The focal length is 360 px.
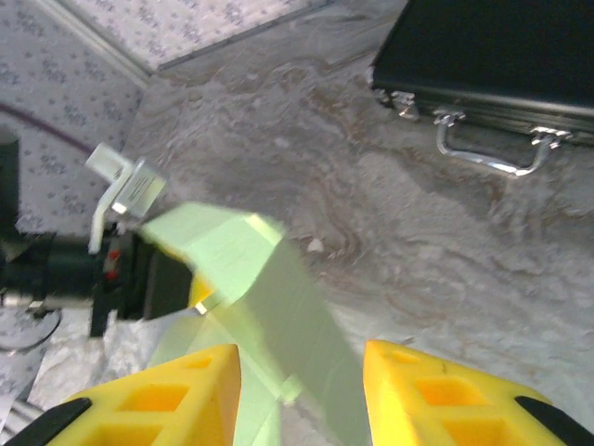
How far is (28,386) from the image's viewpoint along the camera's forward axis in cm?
65.4

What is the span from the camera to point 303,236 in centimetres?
44.9

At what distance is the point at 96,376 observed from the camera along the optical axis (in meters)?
0.56

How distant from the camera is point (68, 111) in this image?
2.418 ft

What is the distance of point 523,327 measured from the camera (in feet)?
0.98

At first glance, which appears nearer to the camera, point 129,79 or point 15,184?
point 15,184

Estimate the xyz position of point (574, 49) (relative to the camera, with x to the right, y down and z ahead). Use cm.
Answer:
(22.7, -14.3, 29.5)

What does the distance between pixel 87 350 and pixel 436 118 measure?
0.62m

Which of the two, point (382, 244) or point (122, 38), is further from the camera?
point (122, 38)

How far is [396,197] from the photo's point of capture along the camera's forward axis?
0.40 metres

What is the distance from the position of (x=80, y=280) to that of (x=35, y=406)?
1.726 feet

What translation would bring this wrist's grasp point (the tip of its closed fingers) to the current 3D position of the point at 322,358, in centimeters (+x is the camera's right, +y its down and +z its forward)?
(0.9, 2.1, 5.9)

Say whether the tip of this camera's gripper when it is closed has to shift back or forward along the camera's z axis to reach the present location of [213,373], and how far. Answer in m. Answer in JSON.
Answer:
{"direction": "back", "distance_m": 0.019}

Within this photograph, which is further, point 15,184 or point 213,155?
point 213,155

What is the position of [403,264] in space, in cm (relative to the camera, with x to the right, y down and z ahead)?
(10.8, 4.2, 37.1)

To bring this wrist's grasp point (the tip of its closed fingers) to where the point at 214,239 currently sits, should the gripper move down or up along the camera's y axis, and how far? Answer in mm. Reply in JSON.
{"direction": "up", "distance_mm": 28}

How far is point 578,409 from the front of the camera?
26.4 centimetres

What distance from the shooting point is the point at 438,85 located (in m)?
0.35

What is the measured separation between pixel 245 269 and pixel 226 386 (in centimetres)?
6.1

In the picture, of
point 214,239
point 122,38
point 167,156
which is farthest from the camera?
point 122,38

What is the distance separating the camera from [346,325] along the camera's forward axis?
0.38 meters

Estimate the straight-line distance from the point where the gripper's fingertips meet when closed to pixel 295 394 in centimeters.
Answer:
4.9

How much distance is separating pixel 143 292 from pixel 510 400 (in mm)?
277

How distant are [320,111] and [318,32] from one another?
0.532ft

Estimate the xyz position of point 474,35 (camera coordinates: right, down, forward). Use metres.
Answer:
(0.172, -0.183, 0.350)

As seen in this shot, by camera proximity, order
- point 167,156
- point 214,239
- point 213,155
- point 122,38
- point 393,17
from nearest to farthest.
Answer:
1. point 214,239
2. point 393,17
3. point 213,155
4. point 167,156
5. point 122,38

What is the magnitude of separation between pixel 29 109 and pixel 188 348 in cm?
64.1
